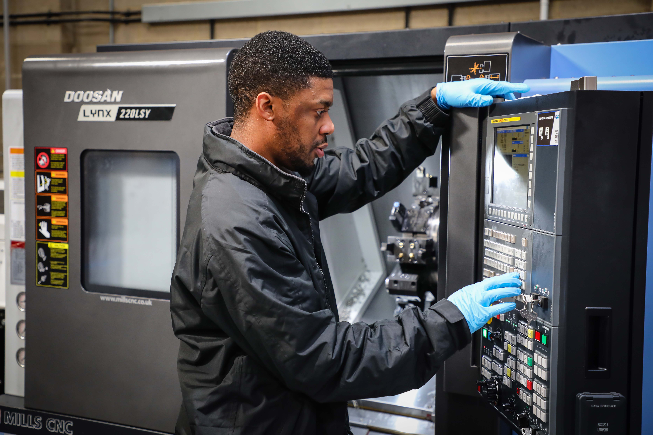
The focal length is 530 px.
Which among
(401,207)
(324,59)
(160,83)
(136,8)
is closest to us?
(324,59)

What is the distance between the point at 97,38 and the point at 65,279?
1974mm

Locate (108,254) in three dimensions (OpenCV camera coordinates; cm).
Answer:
(-89, 15, 217)

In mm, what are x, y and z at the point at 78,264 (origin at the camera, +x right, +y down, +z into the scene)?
(-984, 187, 2107)

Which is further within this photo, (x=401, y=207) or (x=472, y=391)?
(x=401, y=207)

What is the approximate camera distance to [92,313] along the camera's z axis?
83.2 inches

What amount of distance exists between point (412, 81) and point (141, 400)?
1.99m

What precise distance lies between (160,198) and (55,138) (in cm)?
48

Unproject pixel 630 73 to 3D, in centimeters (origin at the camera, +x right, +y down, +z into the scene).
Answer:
(89, -42, 155)

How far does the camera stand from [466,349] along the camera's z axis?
5.06 ft

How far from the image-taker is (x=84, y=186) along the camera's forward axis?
2107 millimetres

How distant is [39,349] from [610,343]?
6.85 feet

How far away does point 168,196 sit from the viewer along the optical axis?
2070mm

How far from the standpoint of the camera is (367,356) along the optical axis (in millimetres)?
1169

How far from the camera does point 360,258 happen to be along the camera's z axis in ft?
11.5

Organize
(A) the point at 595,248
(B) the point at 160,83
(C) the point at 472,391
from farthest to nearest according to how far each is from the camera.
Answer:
(B) the point at 160,83, (C) the point at 472,391, (A) the point at 595,248

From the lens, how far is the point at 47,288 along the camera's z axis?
2.16 metres

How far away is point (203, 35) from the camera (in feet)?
10.1

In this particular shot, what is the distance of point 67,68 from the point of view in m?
2.04

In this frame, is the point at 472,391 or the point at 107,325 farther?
the point at 107,325

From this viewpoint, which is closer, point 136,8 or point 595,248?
point 595,248

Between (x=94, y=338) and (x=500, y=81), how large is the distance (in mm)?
1765

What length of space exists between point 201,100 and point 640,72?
1.39 m
